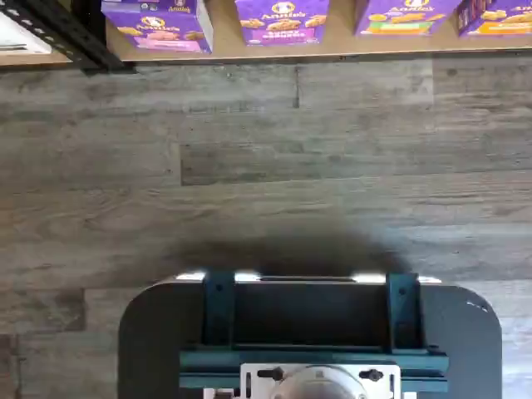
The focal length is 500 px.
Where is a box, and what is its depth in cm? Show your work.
Pixel: (270, 22)
Edge pixels: (240, 22), (324, 22)
Size in pixels = 324 − 240 = 84 px
Real size ≈ 13.7 cm
Distance from the camera = focal length × real size / size in pixels = 500 × 13.7 / 84 = 81.5 cm
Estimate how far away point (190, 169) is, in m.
1.00
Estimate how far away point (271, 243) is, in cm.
99.0
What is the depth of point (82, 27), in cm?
76.0
